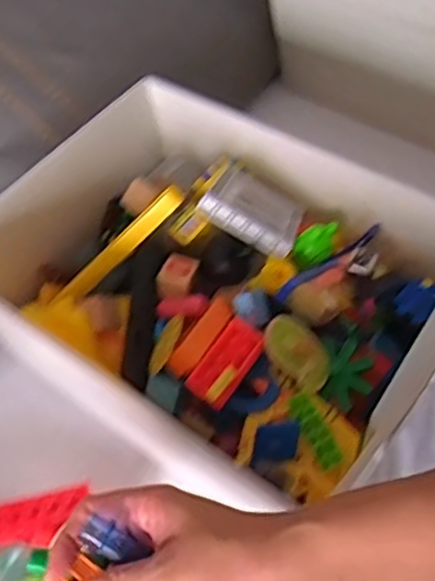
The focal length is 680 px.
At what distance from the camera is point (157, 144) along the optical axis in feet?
2.466

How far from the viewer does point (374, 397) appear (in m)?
0.575

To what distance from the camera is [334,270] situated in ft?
2.024

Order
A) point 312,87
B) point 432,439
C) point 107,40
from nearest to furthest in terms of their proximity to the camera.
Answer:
point 432,439, point 107,40, point 312,87

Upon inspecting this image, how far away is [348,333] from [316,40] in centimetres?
43.6

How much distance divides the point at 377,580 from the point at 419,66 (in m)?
0.588

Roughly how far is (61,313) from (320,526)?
1.027 feet

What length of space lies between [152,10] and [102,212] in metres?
0.260

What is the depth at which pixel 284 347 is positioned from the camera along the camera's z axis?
55.9 cm

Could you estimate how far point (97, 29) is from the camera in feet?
2.524

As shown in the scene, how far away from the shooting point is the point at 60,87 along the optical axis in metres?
0.748

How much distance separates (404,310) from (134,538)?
32.4 centimetres

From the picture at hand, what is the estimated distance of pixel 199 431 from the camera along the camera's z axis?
1.959ft

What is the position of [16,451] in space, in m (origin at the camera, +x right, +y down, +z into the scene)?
(-0.191, 0.150, 0.696)

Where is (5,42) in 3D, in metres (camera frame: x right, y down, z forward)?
(-0.234, -0.275, 0.738)

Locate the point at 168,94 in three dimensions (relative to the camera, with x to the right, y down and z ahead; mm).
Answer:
(-51, -208, 699)

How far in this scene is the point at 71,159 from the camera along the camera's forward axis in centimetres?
70.3

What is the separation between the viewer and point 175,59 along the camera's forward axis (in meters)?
0.807

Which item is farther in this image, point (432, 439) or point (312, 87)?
point (312, 87)

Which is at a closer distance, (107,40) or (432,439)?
(432,439)

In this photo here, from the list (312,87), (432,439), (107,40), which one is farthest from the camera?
(312,87)

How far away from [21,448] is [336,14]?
23.51 inches
